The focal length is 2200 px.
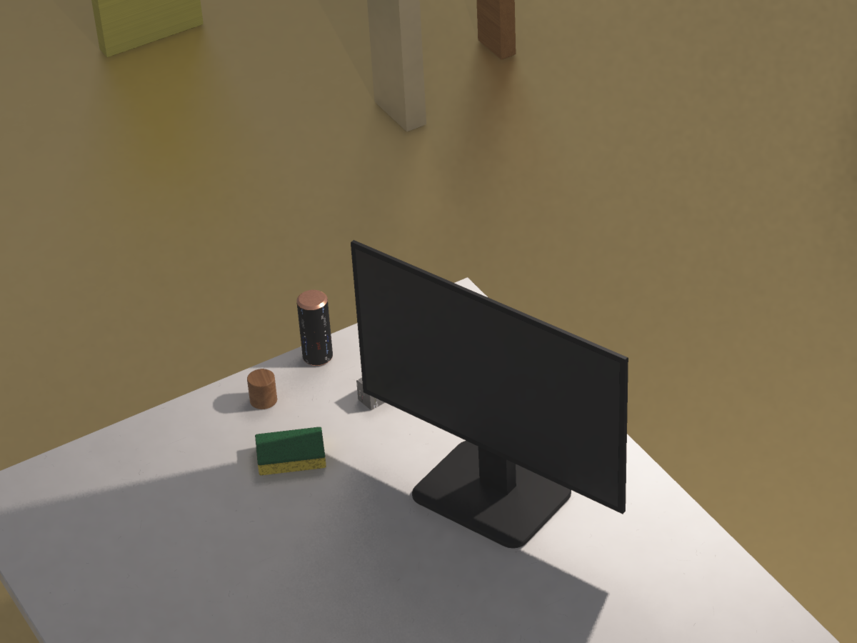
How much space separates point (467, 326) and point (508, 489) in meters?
0.330

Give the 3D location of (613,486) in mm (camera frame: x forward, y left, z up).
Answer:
(3341, -282, -252)

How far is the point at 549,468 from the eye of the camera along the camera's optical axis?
3.414 m

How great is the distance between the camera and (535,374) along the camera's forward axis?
3.309 meters

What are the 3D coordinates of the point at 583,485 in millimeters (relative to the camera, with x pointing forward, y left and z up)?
(3384, -239, -253)

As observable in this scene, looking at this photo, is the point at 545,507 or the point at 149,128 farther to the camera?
the point at 149,128

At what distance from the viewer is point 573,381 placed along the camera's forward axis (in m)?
3.264

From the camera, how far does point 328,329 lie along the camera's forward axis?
378.2 centimetres

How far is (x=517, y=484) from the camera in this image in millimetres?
3556

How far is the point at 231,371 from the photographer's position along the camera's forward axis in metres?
5.076

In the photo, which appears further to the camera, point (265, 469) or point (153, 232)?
point (153, 232)

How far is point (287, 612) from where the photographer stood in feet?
11.073

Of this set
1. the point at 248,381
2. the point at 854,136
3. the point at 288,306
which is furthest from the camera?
the point at 854,136

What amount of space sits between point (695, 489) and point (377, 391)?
1.328 metres

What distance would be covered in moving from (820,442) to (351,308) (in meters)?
1.167

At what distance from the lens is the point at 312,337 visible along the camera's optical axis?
3772 mm

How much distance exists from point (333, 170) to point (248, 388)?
6.603 feet
